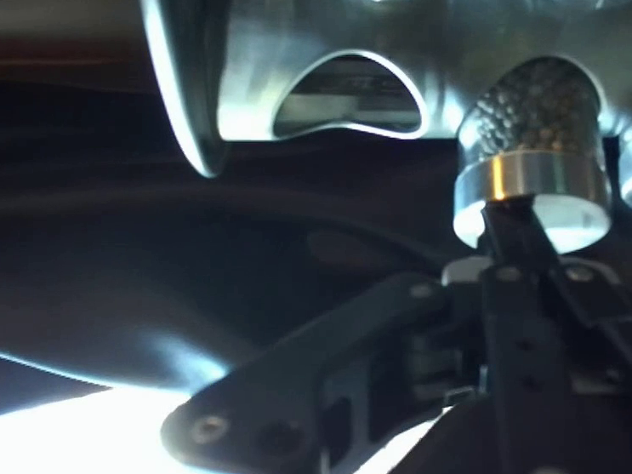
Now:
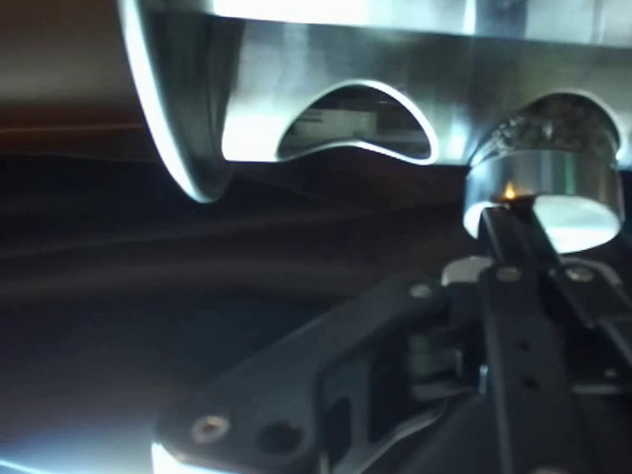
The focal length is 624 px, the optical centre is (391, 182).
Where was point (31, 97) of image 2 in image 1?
[21, 30]
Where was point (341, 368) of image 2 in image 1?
on the gripper
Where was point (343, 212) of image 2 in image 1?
[322, 145]
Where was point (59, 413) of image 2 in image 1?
[53, 315]
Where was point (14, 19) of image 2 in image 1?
out of view
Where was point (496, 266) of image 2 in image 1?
on the gripper
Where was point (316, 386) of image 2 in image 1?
on the gripper
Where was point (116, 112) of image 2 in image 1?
[106, 48]
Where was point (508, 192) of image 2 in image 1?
moved
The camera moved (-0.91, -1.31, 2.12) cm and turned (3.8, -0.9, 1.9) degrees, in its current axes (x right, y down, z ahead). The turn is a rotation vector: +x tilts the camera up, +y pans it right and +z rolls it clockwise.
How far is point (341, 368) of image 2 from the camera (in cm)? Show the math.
Match in image 1: it moves with the camera, so can't triangulate
Depth by eye ≈ 9.7 cm
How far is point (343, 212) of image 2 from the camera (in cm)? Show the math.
Match in image 1: (322, 145)
Lens distortion: small
Corrected for the turn = (322, 145) rotated by (-3.8, 0.9, -1.9) degrees = (332, 189)
Disparity in y = 189 - 212 = -23 px
Pixels from centre = 189 - 182 = 7 px
Depth = (focal length · move down - pixels from centre · move ahead) / disparity = (624 · (-1.31) - 7 · 2.12) / (-23) = (-817.44 - 14.84) / (-23) = -832.28 / (-23) = 36.2 cm
